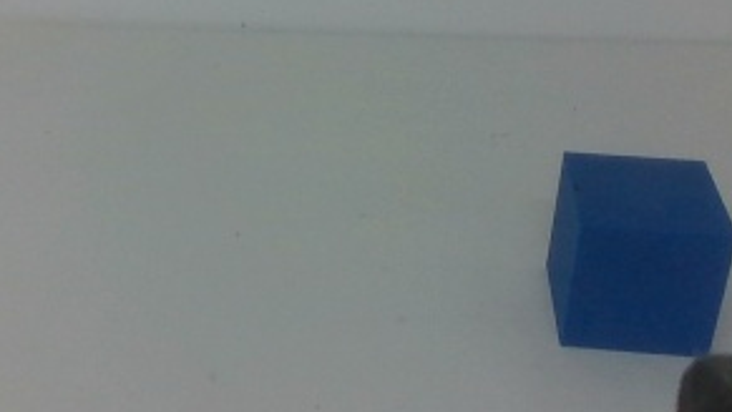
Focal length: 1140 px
70 cm — is the blue cube at x=642, y=254 closer than that to the camera?
Yep
What is the true 3D distance from the blue cube at x=642, y=254 to the surface at x=212, y=74? I need it in cm.
~27.7 cm
The surface at x=212, y=74 farther than the surface at x=232, y=315 by? I need it in cm.
~17.0 cm
